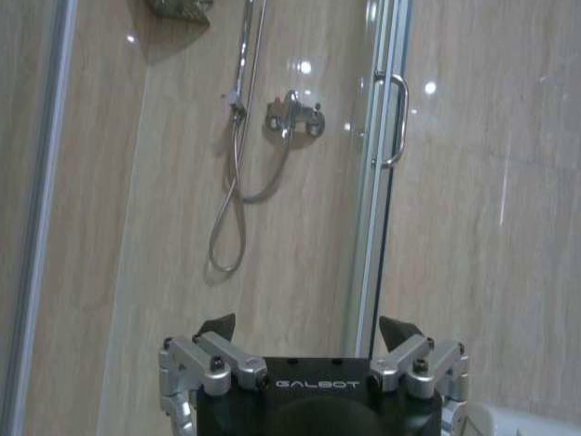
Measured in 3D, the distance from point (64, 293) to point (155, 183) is 37.2 cm.
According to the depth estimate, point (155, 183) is 107.2 cm from the camera.
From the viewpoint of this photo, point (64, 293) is 84.6 cm away.
